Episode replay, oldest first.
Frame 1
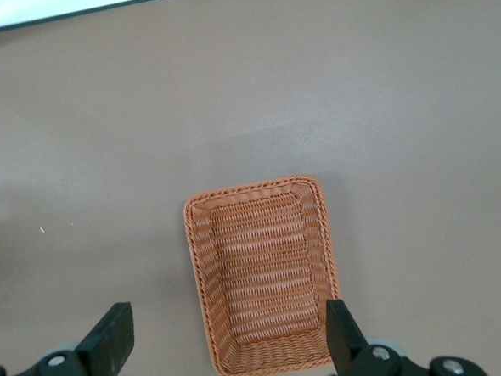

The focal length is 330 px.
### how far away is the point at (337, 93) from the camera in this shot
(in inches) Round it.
24

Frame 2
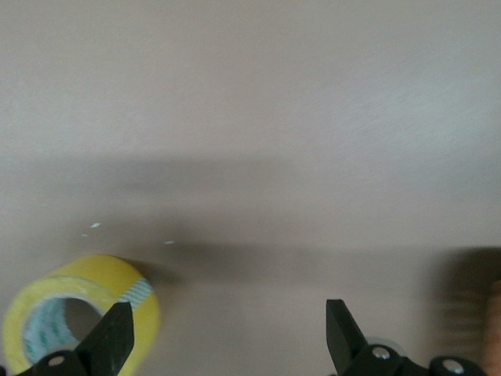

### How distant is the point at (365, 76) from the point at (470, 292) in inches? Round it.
7

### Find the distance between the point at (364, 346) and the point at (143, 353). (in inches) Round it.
8

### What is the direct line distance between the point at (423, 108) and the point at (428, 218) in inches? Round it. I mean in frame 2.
3

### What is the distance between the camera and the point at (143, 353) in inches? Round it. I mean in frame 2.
10

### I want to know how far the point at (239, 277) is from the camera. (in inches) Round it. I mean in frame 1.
25

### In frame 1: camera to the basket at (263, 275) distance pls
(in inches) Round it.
25

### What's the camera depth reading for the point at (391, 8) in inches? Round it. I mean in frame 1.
24

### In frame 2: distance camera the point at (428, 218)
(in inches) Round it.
10

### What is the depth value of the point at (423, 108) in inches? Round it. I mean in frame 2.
10

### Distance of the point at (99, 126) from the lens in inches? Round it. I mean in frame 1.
25

